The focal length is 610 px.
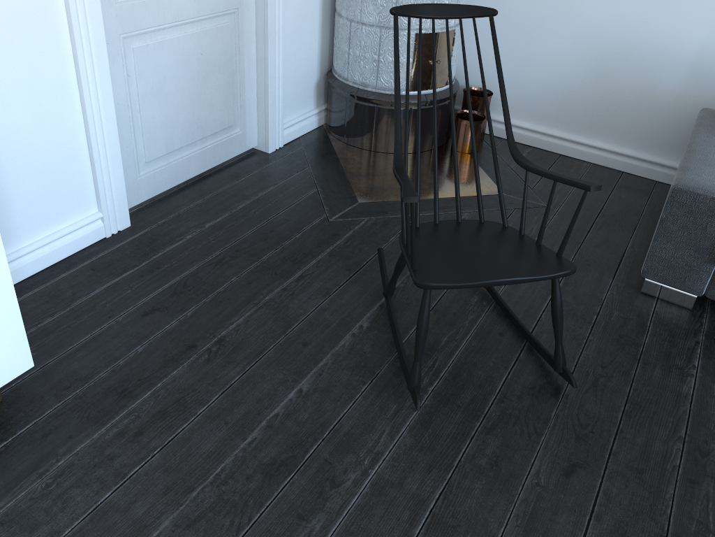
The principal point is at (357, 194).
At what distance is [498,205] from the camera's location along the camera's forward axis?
9.73 ft

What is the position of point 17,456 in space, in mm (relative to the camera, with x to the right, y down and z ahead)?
(-893, 685, 1616)

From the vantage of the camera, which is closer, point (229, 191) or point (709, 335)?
point (709, 335)

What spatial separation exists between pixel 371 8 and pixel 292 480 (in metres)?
2.26

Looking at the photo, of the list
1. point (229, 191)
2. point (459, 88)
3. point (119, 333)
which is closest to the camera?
point (119, 333)

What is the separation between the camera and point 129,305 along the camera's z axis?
7.10 ft

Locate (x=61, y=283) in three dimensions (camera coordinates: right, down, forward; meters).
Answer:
(-1.08, 0.32, 2.25)

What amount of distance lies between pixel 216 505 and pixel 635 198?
2499 millimetres

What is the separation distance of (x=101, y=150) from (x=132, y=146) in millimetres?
232

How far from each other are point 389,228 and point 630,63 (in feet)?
5.19

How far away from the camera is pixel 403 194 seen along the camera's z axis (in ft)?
5.51

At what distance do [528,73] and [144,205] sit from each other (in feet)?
7.17

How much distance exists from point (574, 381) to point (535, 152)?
188 cm

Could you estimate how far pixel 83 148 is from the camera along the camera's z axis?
7.62 ft

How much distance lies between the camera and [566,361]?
6.75 ft

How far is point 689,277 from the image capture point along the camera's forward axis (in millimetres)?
2278

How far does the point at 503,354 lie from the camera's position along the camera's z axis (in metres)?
2.07

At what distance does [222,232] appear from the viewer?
2609 millimetres

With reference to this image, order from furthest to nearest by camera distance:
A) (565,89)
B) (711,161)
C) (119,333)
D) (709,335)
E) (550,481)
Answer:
(565,89), (711,161), (709,335), (119,333), (550,481)

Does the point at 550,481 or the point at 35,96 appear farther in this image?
the point at 35,96

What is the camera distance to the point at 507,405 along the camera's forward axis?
187 cm

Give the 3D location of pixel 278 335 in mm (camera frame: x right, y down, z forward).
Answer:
(-265, 475, 2078)

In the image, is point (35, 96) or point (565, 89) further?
point (565, 89)
